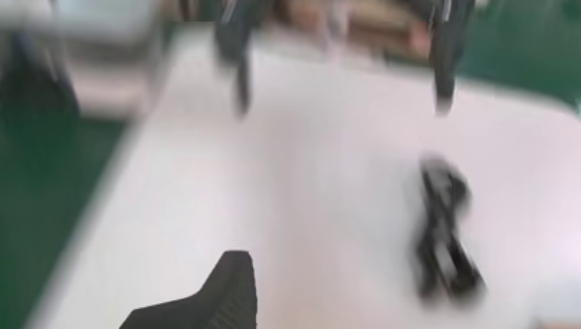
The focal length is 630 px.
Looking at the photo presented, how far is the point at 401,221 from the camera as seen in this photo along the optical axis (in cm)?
64.9

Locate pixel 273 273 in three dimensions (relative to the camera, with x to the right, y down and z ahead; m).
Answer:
(-0.014, 0.101, 0.585)

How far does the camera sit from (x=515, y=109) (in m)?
0.845

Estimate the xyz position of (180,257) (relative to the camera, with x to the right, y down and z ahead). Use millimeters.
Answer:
(-97, 86, 596)

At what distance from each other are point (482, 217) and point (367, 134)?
18.6cm

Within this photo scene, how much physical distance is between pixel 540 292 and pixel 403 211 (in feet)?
0.548

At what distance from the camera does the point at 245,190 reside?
0.680m

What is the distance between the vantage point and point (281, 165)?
2.354 ft

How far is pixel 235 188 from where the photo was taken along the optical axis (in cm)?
68.2

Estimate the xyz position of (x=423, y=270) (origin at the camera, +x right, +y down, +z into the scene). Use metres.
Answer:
(0.127, 0.102, 0.586)

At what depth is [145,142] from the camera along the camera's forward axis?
739 mm

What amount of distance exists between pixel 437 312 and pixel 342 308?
87 millimetres

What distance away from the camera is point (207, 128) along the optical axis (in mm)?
767

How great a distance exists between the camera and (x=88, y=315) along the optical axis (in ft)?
1.773

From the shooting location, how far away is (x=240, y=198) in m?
0.668

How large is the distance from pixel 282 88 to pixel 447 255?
1.149ft
